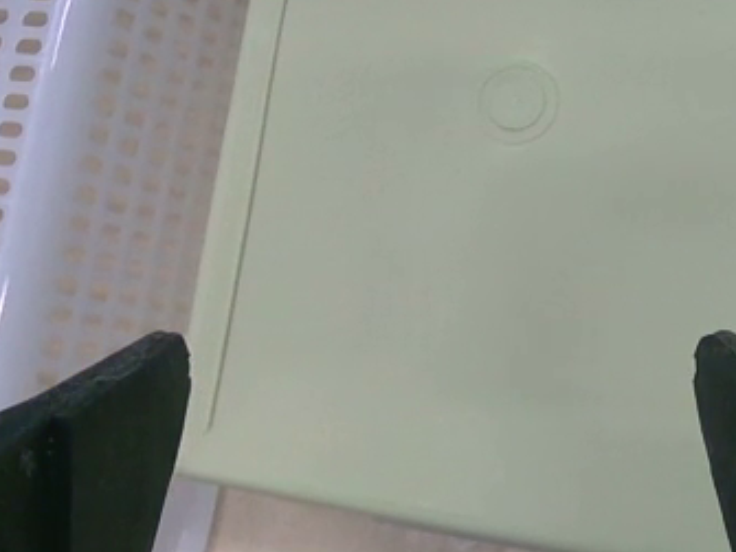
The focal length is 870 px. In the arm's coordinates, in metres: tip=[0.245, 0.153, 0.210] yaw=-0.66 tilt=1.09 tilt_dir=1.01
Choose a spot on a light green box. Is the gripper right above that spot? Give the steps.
Light green box: at (532, 117)
Spot straight below the gripper: (515, 381)
Gap right in the picture ≈ 0.007 m
Gap up in the picture ≈ 0.080 m
Picture right, in the arm's axes = (cos(yaw), sin(yaw)) = (cos(-0.66), sin(-0.66)) = (0.790, -0.613)
Picture up, in the arm's axes = (-sin(yaw), cos(yaw)) = (0.613, 0.790)
Move = gap right * picture right + gap up * picture up = 0.007 * (0.790, -0.613) + 0.080 * (0.613, 0.790) = (0.055, 0.059) m
Goal = tip + move = (0.245, 0.153) + (0.055, 0.059) = (0.300, 0.212) m
Distance to move = sqrt(0.055^2 + 0.059^2) = 0.081 m
Lined up (within 0.02 m)? 0.081 >= 0.02, so no
